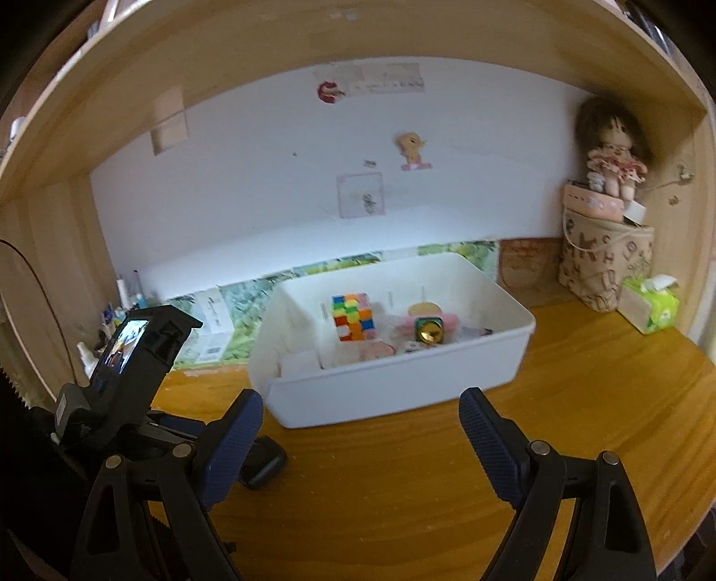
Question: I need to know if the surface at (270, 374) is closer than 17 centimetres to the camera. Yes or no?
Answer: no

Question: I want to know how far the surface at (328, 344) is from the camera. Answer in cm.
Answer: 42.4

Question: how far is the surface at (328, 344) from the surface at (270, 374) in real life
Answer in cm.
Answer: 12.7

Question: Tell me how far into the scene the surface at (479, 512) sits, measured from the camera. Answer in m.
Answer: 0.176

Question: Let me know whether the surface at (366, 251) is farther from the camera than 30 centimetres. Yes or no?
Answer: yes

